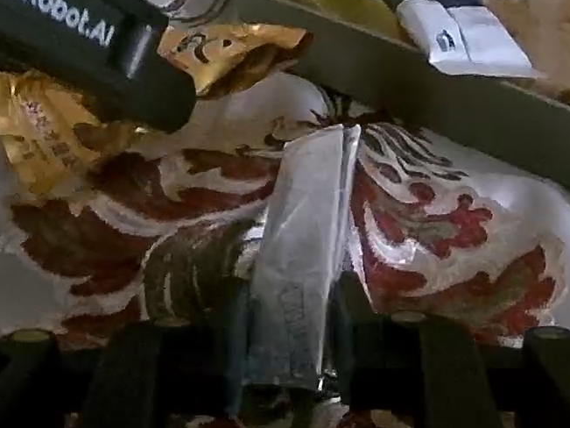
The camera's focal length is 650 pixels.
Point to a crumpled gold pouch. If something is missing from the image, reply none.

(68, 122)

